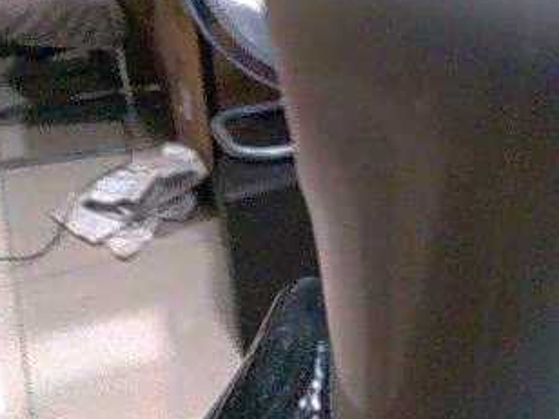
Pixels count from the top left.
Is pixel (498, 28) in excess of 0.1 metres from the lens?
nope
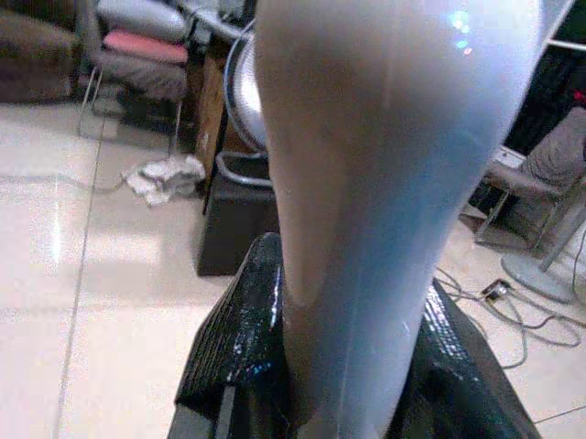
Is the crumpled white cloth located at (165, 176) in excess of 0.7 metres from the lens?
yep
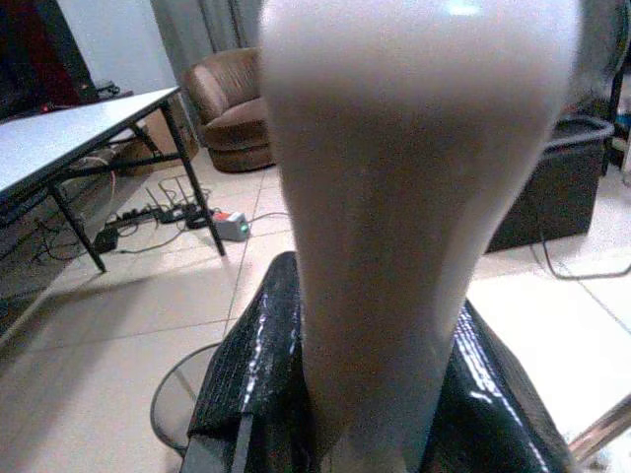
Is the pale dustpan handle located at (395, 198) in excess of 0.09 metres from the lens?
nope
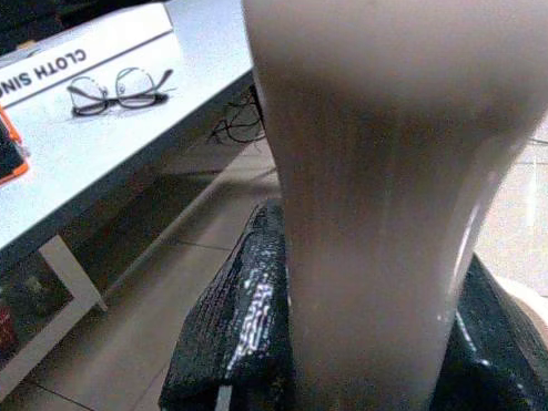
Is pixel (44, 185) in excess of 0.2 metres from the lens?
yep
